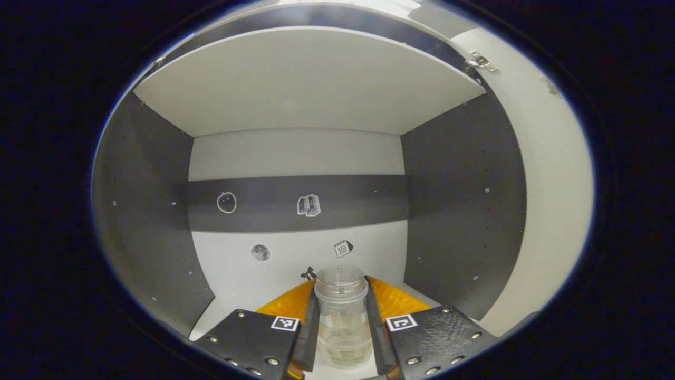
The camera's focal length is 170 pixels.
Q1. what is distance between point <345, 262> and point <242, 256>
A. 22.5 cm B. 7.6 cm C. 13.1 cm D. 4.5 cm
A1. A

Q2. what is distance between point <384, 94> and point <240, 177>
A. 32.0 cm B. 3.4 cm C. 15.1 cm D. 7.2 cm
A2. A

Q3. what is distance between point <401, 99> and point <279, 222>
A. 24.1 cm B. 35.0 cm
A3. B

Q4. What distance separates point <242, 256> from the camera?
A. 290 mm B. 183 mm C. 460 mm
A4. A

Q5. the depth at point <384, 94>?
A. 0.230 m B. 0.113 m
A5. A

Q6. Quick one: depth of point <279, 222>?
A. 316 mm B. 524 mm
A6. A

